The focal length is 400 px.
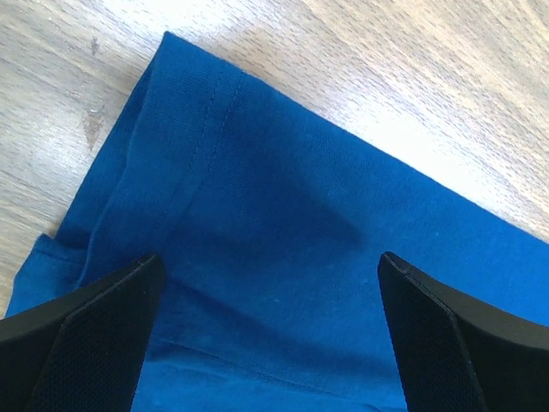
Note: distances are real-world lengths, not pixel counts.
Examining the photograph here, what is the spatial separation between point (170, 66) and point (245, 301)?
9.4 centimetres

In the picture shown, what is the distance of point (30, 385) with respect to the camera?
7.4 centimetres

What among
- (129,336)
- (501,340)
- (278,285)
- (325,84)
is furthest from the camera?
(278,285)

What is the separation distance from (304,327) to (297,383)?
2.8 cm

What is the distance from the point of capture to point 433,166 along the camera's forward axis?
15.9cm

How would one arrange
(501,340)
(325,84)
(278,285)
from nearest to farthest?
(501,340)
(325,84)
(278,285)

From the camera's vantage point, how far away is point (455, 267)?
0.174m

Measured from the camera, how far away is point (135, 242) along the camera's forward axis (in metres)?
0.147

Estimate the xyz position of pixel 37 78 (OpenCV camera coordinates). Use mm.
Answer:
(-76, -41, 129)

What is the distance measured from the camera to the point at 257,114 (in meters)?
0.139

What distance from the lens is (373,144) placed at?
15.2cm

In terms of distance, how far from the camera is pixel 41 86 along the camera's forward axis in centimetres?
13.0

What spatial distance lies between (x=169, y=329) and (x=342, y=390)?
0.085 meters

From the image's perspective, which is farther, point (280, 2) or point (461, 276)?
point (461, 276)

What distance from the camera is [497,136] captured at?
0.520 ft

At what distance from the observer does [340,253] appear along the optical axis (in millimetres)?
164

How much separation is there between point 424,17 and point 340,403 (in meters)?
0.171

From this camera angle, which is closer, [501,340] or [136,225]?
[501,340]

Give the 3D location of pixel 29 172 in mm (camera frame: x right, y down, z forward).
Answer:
(-84, -12, 138)

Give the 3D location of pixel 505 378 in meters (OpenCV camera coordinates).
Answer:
(0.038, 0.028, 0.062)

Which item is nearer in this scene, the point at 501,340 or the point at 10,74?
the point at 501,340

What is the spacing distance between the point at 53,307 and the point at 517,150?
0.571ft

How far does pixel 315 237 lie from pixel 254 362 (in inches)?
2.37
